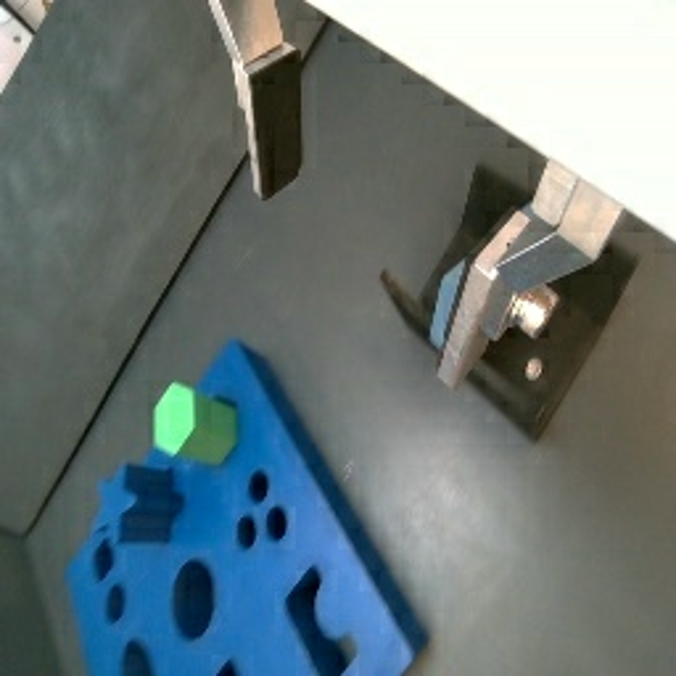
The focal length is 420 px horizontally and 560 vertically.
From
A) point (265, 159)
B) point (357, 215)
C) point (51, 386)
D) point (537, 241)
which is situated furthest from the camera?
point (51, 386)

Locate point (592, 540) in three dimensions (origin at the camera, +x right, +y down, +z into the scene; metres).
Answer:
(0.168, 0.096, 0.262)

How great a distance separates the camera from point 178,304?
466mm

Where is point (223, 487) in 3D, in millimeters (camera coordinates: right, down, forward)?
(-85, 87, 326)

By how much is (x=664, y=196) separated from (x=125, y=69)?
1.598 ft

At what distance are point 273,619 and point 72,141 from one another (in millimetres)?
400

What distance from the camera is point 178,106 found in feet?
1.446

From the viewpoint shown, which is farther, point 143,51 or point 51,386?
point 51,386

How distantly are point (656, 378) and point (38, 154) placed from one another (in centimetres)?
55.6

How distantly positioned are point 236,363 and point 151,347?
171 millimetres

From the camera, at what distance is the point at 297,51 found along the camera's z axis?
148mm

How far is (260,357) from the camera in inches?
15.05

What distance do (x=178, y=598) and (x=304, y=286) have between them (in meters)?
0.228

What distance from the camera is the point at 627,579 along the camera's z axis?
0.821 ft

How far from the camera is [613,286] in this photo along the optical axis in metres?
0.269

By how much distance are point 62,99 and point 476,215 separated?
1.351 ft

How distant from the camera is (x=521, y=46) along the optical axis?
0.067 meters

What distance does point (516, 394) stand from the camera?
241 mm

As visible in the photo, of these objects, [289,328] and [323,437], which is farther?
[289,328]

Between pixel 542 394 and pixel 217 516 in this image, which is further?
pixel 217 516

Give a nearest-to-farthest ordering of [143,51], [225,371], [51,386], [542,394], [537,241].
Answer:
[537,241]
[542,394]
[225,371]
[143,51]
[51,386]

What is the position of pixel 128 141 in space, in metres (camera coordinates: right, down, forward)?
(-0.214, -0.159, 0.435)

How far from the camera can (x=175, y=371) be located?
1.457 feet
